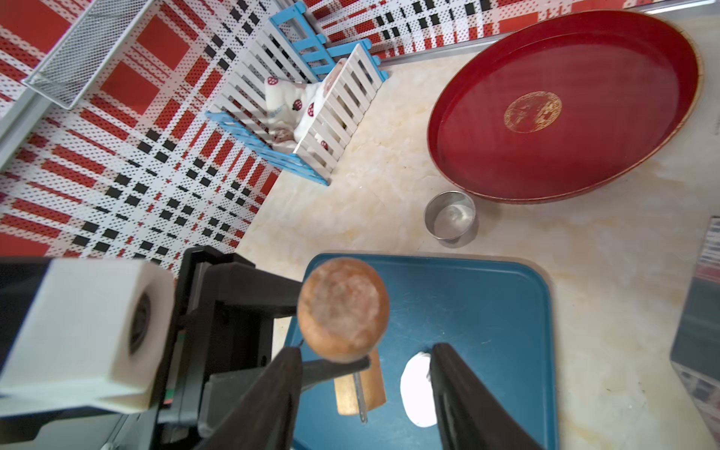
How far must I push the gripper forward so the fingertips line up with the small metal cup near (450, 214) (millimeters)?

287

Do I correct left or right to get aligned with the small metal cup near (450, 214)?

right

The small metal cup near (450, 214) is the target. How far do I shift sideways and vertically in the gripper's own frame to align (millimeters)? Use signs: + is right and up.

[132, -76]

